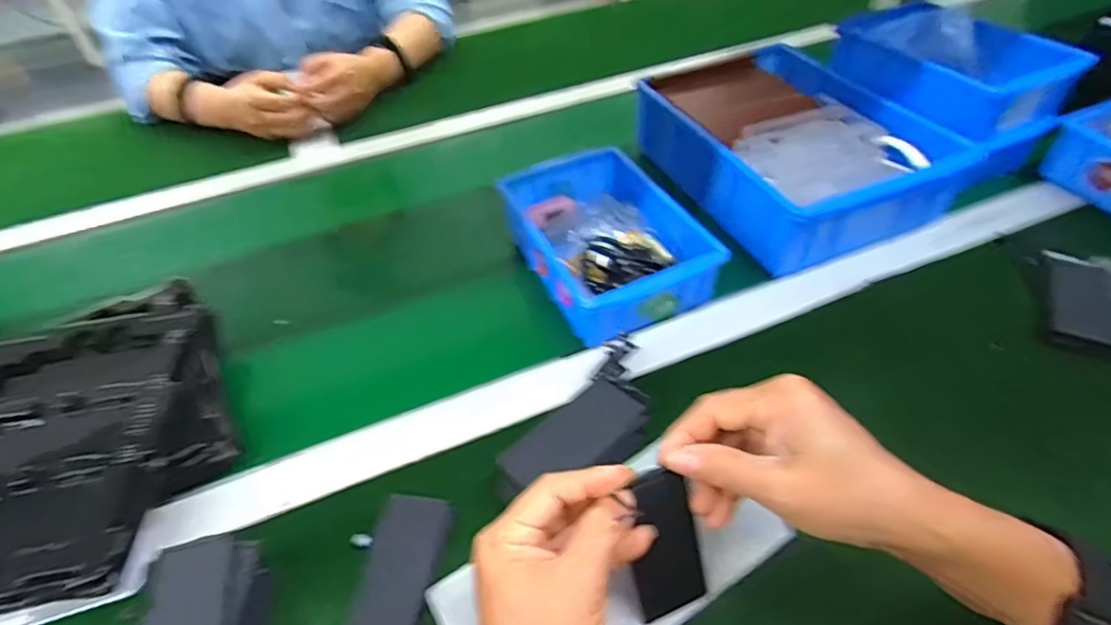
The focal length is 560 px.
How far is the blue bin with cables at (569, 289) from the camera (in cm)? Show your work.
Endpoints: (551, 300), (713, 235)
True span ≈ 16.5 cm
Span in the image = √((713 − 551)² + (300 − 235)²) = 175 px
Depth = focal length × true span ÷ span in the image = 560 × 16.5 ÷ 175 = 52.8 cm
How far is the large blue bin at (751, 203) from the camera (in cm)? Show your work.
Endpoints: (641, 81), (917, 228)
True span ≈ 33.7 cm
Span in the image = √((917 − 641)² + (228 − 81)²) = 313 px
Depth = focal length × true span ÷ span in the image = 560 × 33.7 ÷ 313 = 60.3 cm
